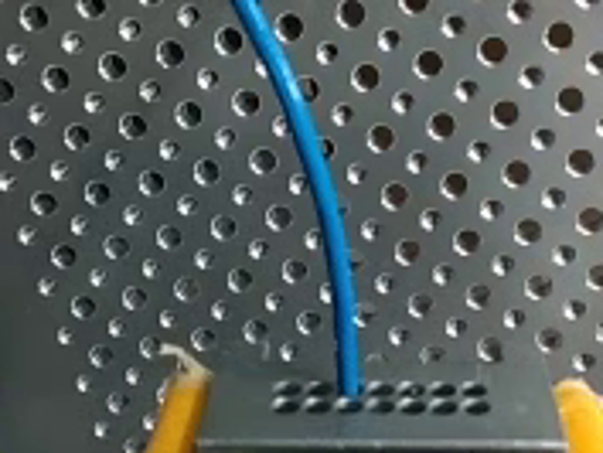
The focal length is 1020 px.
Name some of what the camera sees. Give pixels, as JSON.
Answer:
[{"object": "dark connector", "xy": [376, 420]}]

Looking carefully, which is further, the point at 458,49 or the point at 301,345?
the point at 301,345

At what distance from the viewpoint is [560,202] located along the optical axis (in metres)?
0.325

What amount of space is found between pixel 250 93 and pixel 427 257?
79 mm

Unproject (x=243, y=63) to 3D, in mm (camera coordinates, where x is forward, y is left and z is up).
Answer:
(327, 18, 51)

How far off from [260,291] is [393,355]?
0.169 ft

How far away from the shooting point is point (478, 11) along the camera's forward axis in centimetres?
30.7

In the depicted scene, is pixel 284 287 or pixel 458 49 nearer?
pixel 458 49

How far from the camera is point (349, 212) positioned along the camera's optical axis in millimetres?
338

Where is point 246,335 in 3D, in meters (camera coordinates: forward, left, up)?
(0.364, 0.019, -0.039)

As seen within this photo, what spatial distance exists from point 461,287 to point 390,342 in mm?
33

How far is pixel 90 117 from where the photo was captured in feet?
1.130

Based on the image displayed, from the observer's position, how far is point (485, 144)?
324 millimetres

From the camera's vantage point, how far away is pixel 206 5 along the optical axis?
0.323 metres

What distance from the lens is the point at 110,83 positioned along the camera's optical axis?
1.111 ft

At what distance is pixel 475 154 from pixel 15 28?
0.153 m

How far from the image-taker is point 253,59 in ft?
1.070

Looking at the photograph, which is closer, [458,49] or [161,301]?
[458,49]
